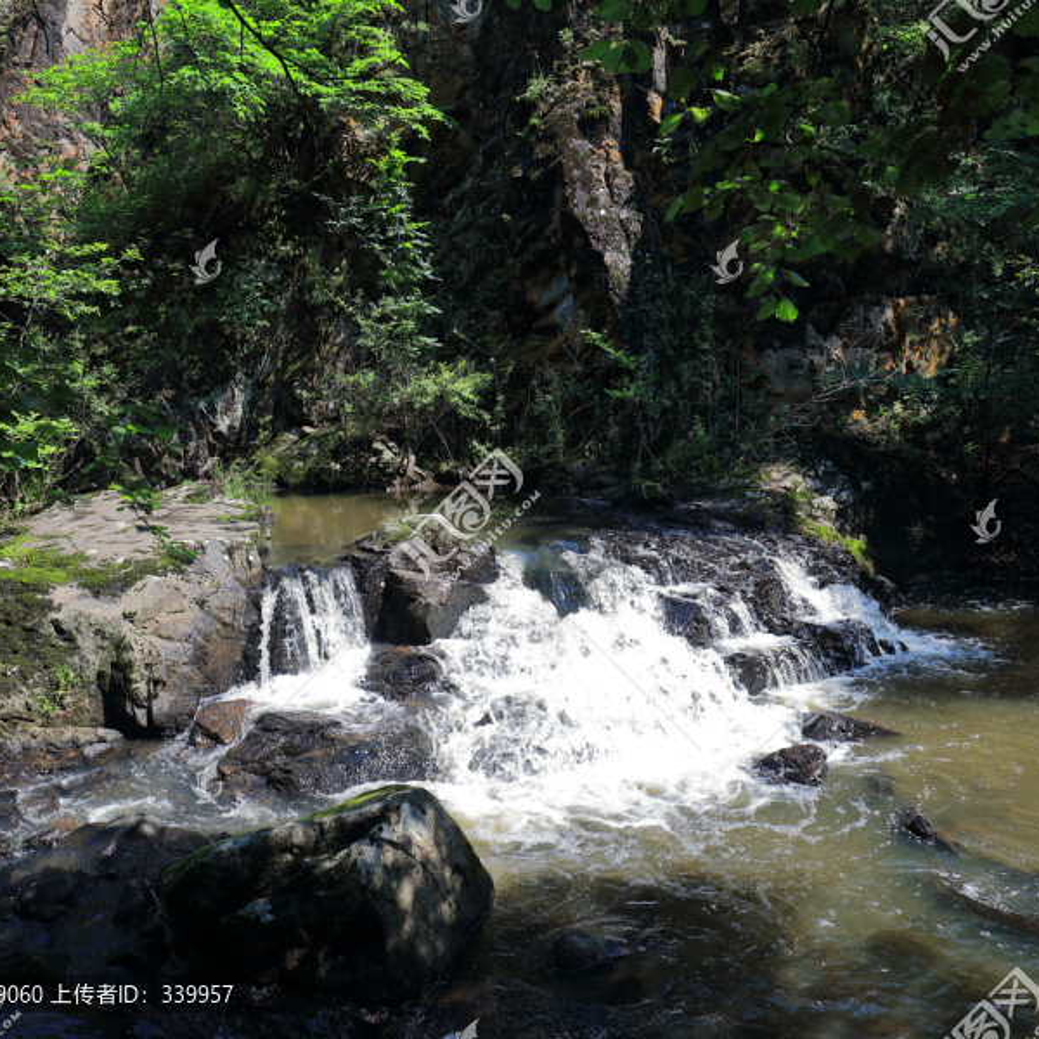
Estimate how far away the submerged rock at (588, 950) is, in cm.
428.5
